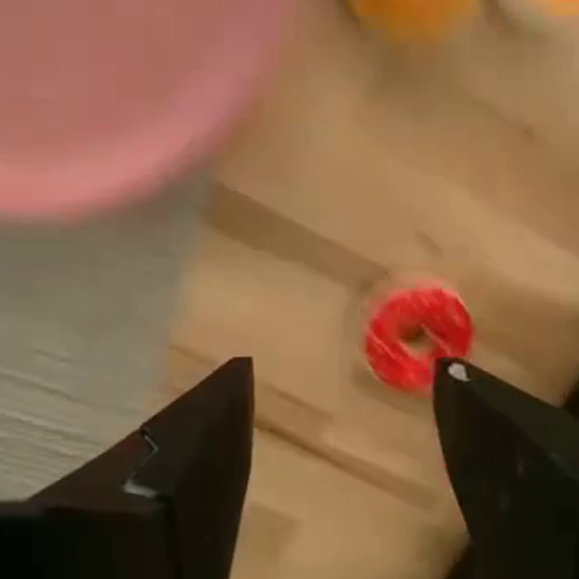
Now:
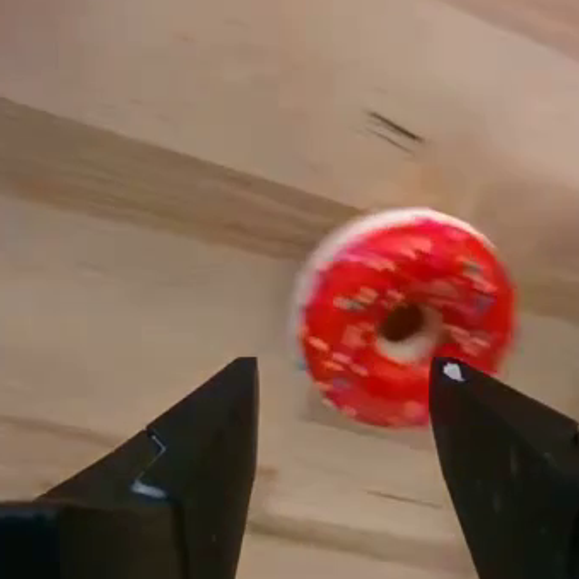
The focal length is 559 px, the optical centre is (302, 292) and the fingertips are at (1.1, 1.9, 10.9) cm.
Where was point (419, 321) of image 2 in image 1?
[422, 335]
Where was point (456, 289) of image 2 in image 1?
[444, 322]
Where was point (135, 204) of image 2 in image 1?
[294, 253]
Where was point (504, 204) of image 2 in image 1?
[474, 283]
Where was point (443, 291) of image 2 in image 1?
[437, 322]
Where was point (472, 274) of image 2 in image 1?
[453, 316]
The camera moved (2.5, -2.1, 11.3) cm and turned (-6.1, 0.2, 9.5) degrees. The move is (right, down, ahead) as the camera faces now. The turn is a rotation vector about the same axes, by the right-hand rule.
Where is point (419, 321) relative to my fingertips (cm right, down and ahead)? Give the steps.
Match in image 1: (422, 335)
Lens distortion: small
With the camera's turn undone = (422, 335) rotated by (6.1, -0.2, -9.5) degrees = (420, 255)
Shift in y = 255 - 321 = -66 px
Pixels from centre = 255 - 292 = -37 px
Depth = (focal length * move down - pixels from centre * move ahead) / shift = (559 * (-2.1) - (-37) * 11.3) / (-66) = (-1173.9 - (-418.1)) / (-66) = -755.8 / (-66) = 11.5 cm
Right of the camera = (x - centre x) * depth / focal length = (419 - 302) * 11.5 / 559 = 2.4 cm
Down from the camera = (y - centre y) * depth / focal length = (321 - 292) * 11.5 / 559 = 0.6 cm
From the fingertips = (right, down, depth) - fingertips = (2.4, 0.6, 11.5) - (1.1, 1.9, 10.9) = (1.3, -1.3, 0.6) cm
Between the fingers? maybe
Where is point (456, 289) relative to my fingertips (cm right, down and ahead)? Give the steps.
Match in image 1: (444, 322)
Lens distortion: small
With the camera's turn undone = (444, 322) rotated by (6.1, -0.2, -9.5) degrees = (440, 239)
Shift in y = 239 - 289 = -50 px
Pixels from centre = 239 - 292 = -53 px
Depth = (focal length * move down - pixels from centre * move ahead) / shift = (559 * (-2.1) - (-53) * 11.3) / (-50) = (-1173.9 - (-598.9)) / (-50) = -575 / (-50) = 11.5 cm
Right of the camera = (x - centre x) * depth / focal length = (456 - 302) * 11.5 / 559 = 3.2 cm
Down from the camera = (y - centre y) * depth / focal length = (289 - 292) * 11.5 / 559 = -0.1 cm
From the fingertips = (right, down, depth) - fingertips = (3.2, -0.1, 11.5) - (1.1, 1.9, 10.9) = (2.1, -2.0, 0.6) cm
Between the fingers? maybe
